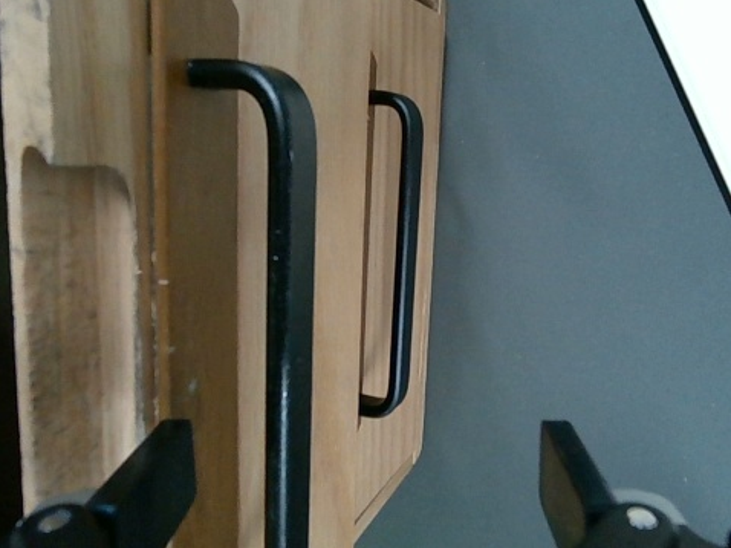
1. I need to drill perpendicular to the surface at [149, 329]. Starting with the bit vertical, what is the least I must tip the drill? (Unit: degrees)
53°
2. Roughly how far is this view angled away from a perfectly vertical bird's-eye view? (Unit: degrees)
29°
